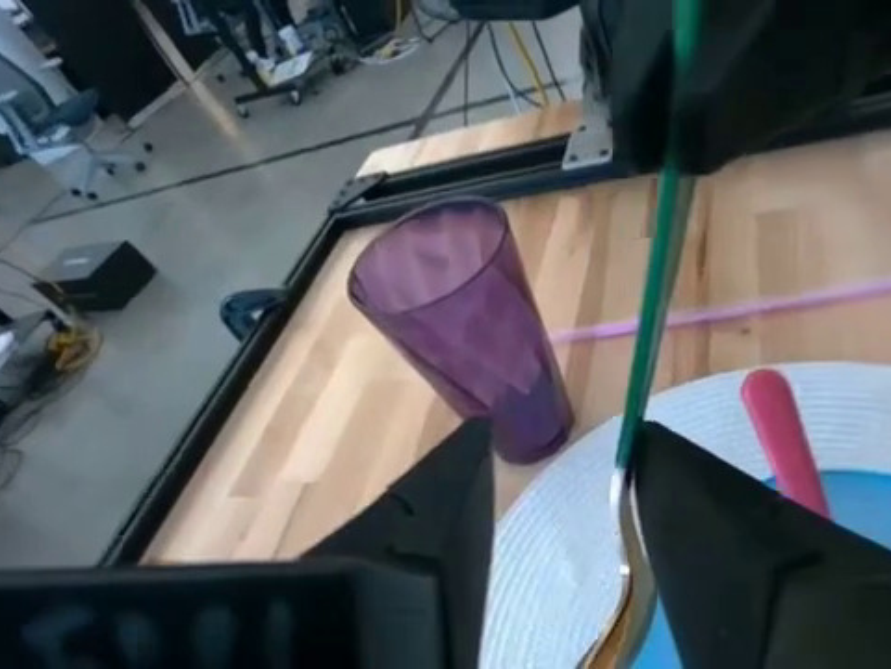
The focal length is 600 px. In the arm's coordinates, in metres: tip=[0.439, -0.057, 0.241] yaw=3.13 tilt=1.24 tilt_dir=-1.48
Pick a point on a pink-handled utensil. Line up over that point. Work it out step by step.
Pink-handled utensil: at (782, 443)
Spot straight below the gripper: below the image
Gap right in the image ~ 0.063 m
Gap up in the image ~ 0.088 m
Image right, in the arm's axes = (cos(yaw), sin(yaw)) = (cos(3.13), sin(3.13)) = (-1.000, 0.012)
Image up, in the arm's axes = (-sin(yaw), cos(yaw)) = (-0.012, -1.000)
Move = gap right * image right + gap up * image up = 0.063 * (-1.000, 0.012) + 0.088 * (-0.012, -1.000) = (-0.064, -0.087) m
Goal = tip + move = (0.439, -0.057) + (-0.064, -0.087) = (0.375, -0.144) m
Length of the move = sqrt((-0.064)**2 + (-0.087)**2) = 0.108 m
Lined up already (within 0.02 m)? 0.108 >= 0.02, so no
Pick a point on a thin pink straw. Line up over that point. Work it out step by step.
Thin pink straw: at (750, 309)
Spot straight below the gripper: below the image
Gap right in the image ~ 0.095 m
Gap up in the image ~ 0.253 m
Image right, in the arm's axes = (cos(yaw), sin(yaw)) = (cos(3.13), sin(3.13)) = (-1.000, 0.012)
Image up, in the arm's axes = (-sin(yaw), cos(yaw)) = (-0.012, -1.000)
Move = gap right * image right + gap up * image up = 0.095 * (-1.000, 0.012) + 0.253 * (-0.012, -1.000) = (-0.098, -0.252) m
Goal = tip + move = (0.439, -0.057) + (-0.098, -0.252) = (0.341, -0.309) m
Length of the move = sqrt((-0.098)**2 + (-0.252)**2) = 0.270 m
Lined up already (within 0.02 m)? 0.270 >= 0.02, so no
